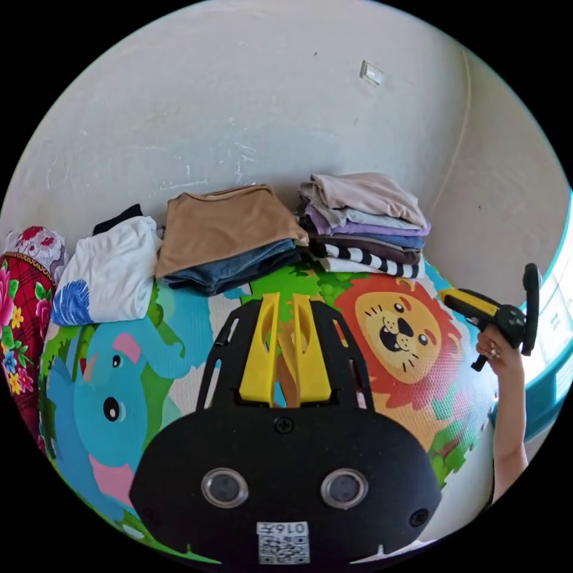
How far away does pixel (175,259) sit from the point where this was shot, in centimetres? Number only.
30.7
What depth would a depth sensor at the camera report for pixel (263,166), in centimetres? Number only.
51.5
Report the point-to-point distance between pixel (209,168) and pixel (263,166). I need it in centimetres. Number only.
19.4
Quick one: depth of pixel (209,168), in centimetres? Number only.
45.3
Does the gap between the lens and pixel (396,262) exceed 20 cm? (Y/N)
Y
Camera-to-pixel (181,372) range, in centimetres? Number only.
24.6
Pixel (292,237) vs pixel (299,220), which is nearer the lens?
pixel (292,237)
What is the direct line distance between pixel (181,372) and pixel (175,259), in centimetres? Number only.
22.5
